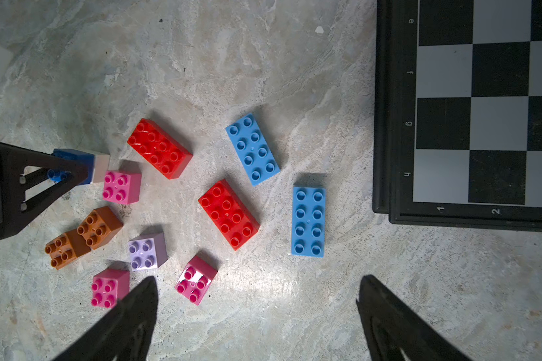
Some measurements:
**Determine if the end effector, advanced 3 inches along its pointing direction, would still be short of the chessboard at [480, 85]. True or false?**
true

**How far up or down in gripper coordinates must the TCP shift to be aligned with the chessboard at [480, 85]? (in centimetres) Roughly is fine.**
6 up

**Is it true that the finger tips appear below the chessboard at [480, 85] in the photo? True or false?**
true

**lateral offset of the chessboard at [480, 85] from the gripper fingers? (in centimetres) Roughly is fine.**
18 to the right

